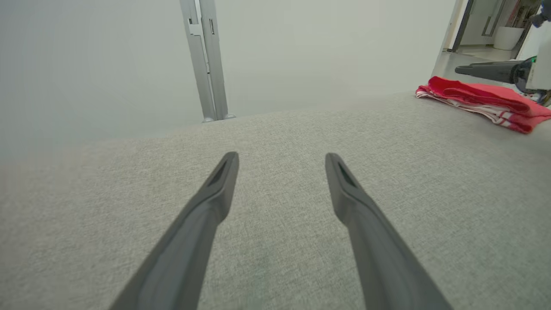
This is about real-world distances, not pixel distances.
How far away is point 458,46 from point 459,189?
4828 millimetres

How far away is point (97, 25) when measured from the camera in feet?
1.45

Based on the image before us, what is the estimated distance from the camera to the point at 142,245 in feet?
0.47

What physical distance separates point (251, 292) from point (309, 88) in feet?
2.27

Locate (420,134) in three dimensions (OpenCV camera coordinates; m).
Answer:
(0.193, -0.018, 0.273)

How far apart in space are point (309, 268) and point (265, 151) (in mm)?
135

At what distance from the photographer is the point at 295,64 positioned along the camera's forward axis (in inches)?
26.20

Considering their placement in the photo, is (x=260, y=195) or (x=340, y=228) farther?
(x=260, y=195)

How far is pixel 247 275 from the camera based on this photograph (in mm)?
127

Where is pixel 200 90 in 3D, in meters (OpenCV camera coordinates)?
(-0.211, -0.166, 0.596)

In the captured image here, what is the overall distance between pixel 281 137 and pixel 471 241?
20.1 cm

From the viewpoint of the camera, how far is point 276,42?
23.99 inches

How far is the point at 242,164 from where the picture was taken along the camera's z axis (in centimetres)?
21.9

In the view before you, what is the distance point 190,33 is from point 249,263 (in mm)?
565

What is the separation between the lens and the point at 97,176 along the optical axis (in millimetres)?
207

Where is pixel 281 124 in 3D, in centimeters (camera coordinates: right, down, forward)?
(1.0, -3.5, 30.7)

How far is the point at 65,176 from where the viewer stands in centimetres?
20.9

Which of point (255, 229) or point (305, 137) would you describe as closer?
point (255, 229)

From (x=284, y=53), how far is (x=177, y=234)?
2.155ft

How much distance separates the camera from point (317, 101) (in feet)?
2.53

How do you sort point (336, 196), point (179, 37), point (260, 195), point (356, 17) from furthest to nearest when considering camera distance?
1. point (356, 17)
2. point (179, 37)
3. point (260, 195)
4. point (336, 196)

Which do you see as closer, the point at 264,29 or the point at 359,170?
the point at 359,170

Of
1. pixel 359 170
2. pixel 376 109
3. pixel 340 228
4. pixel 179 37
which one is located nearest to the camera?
pixel 340 228
